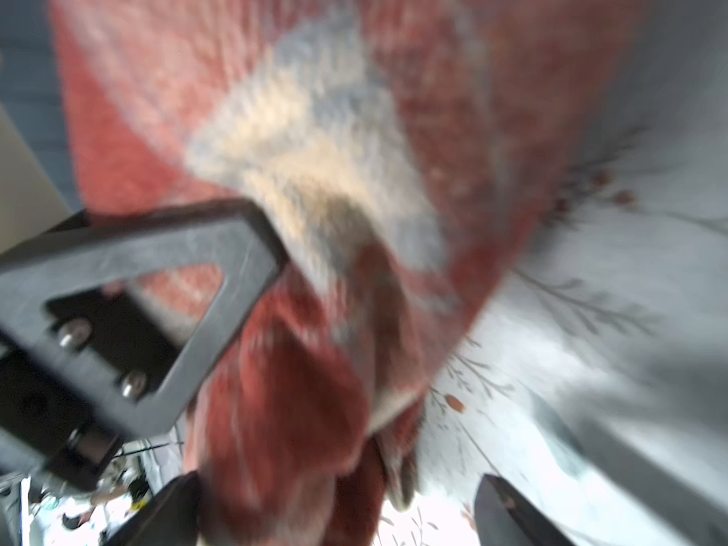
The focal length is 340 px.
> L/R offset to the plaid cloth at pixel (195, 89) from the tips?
left: 1.0 inches
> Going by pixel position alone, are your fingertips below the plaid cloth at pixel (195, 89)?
yes
